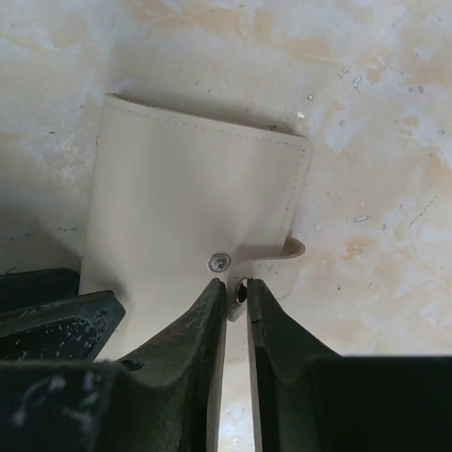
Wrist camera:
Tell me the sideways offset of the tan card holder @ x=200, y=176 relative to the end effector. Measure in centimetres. left 1.3 centimetres
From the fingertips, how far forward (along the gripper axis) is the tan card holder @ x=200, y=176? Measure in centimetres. around 2.7 centimetres
